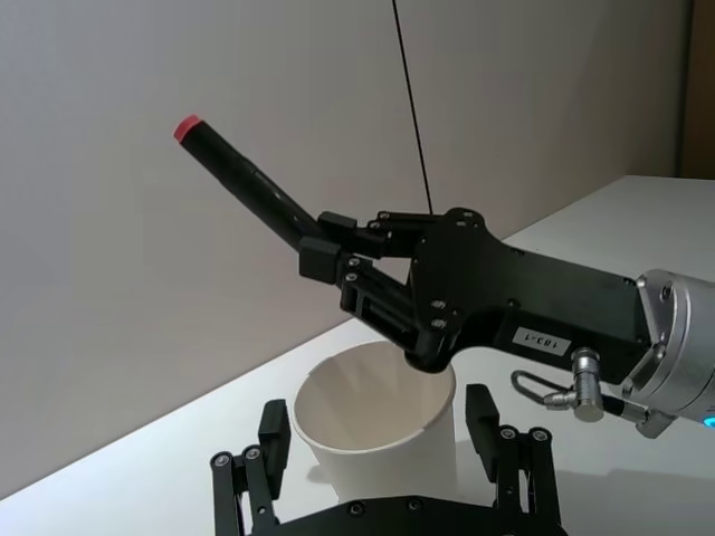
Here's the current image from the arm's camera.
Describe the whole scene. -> A black robotic gripper reaches in from the right, holding a dark, pen-like stick with a red end. Below it, an open white container stands on a white surface in front of a plain pale wall. The two black fingers of another gripper are visible at the bottom of the view.
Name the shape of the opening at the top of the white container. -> Round
How far does the pen holder at (x=380, y=430) lie from the point of view of this shot in mm? Roughly is fine. Number only. -> 278
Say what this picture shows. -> A robot gripper holds a black stick with a red tip near a white cup-like container, with a second gripper in the foreground.
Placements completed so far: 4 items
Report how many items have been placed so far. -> 4 items
